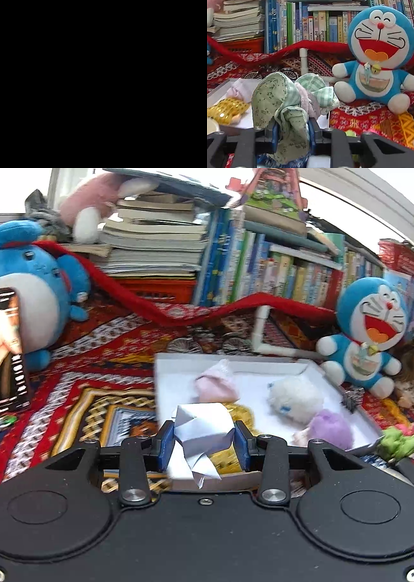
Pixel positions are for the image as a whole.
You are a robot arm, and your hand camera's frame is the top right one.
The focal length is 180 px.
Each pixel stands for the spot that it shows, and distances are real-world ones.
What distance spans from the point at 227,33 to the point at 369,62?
1.573 ft

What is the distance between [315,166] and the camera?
0.212 meters

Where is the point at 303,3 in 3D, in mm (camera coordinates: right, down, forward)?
(-19, -263, 543)

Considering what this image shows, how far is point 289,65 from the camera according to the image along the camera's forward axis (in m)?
0.609

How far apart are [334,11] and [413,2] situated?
0.291 metres

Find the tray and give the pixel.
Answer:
[216,96]

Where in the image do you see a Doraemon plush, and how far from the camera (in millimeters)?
(378, 59), 378 millimeters

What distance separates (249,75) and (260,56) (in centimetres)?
7.0

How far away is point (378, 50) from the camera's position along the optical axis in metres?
0.369

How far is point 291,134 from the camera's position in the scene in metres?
0.120

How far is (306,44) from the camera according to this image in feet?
1.752

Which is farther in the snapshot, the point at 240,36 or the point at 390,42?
the point at 240,36

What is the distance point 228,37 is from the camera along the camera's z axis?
55.5 cm

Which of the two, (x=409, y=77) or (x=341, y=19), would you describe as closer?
(x=409, y=77)

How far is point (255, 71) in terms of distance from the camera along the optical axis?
22.68 inches

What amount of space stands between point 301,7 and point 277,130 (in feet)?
1.690

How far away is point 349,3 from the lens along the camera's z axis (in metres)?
0.521

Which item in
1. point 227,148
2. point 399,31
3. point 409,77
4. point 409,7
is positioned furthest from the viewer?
point 409,7

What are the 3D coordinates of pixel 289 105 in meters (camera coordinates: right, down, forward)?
(-0.015, 0.015, 0.123)
